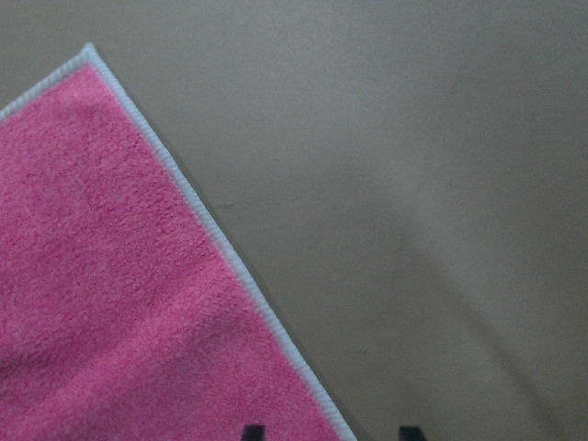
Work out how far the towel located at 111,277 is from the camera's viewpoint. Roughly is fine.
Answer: 20 cm
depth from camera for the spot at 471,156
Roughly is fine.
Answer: 19 cm
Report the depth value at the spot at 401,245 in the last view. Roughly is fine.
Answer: 19 cm
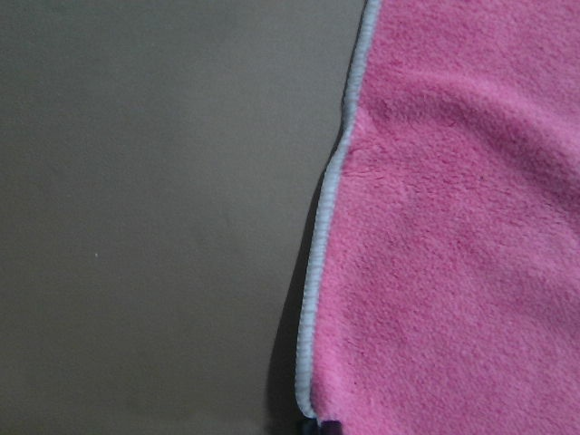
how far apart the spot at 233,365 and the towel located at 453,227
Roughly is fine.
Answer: 11 cm
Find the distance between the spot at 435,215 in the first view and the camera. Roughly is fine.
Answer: 19 cm
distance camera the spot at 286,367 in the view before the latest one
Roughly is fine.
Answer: 19 cm
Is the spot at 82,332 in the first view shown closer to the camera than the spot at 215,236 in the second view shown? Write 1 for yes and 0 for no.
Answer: 0
